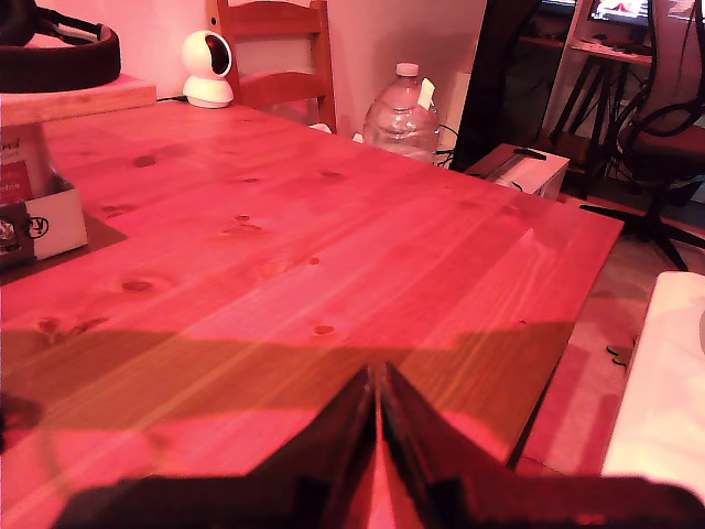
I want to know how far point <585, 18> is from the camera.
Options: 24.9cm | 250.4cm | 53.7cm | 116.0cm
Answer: 250.4cm
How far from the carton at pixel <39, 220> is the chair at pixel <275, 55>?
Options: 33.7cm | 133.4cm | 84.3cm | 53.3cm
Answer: 84.3cm
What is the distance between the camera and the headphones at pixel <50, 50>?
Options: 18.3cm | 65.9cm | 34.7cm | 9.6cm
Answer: 34.7cm
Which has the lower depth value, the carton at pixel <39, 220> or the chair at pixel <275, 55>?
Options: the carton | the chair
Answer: the carton
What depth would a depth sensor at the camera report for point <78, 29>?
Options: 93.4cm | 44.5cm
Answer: 44.5cm
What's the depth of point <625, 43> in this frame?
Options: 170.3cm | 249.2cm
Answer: 249.2cm
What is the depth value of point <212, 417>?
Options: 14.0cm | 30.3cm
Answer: 30.3cm
